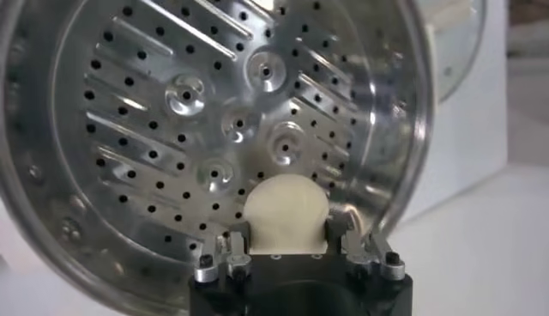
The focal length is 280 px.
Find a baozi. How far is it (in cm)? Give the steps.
Pixel: (285, 210)
Edge pixels: (243, 214), (328, 214)
Apparent span = 328 − 243 = 85 px
Physical span ≈ 6.6 cm
Depth = focal length × physical span ÷ apparent span = 280 × 6.6 ÷ 85 = 21.7 cm
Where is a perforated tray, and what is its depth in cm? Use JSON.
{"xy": [197, 103], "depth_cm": 24.3}
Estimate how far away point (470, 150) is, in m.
0.57
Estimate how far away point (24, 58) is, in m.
0.17
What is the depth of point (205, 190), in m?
0.27
